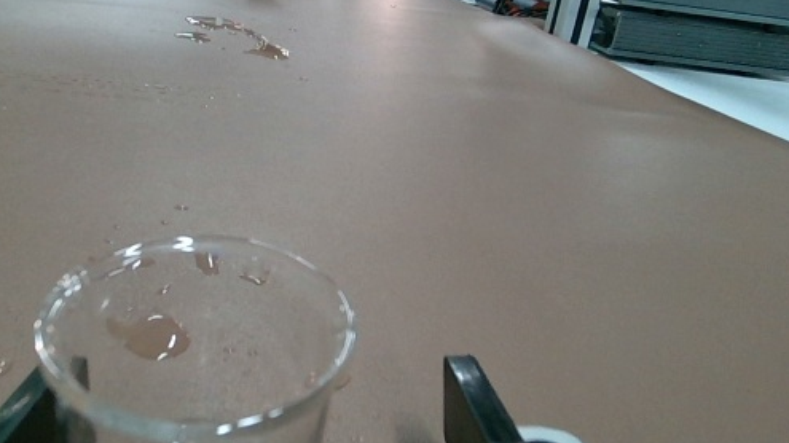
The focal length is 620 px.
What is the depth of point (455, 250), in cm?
25.6
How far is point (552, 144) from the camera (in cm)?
39.9
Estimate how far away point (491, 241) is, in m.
0.268
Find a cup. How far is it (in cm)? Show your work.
Position in the image: (193, 352)
Opposite edges: (45, 377), (340, 377)
Size in pixels = 340 - 45 = 295 px
Real size ≈ 7.6 cm
Depth = focal length · real size / size in pixels = 620 · 7.6 / 295 = 16.0 cm
